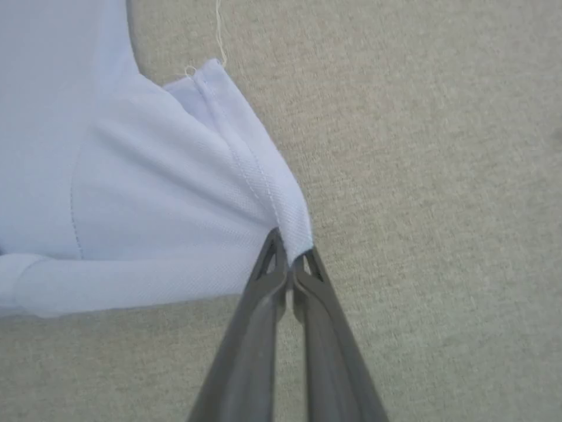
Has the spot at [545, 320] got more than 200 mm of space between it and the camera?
Nope.
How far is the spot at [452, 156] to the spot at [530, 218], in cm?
The distance is about 5.0 cm.
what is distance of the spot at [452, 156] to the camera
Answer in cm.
Close to 15.7 cm.
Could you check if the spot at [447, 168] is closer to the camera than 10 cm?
Nope.
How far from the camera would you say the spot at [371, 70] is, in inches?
Around 6.6 in.
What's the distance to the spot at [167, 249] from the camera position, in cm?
Around 15.3 cm.
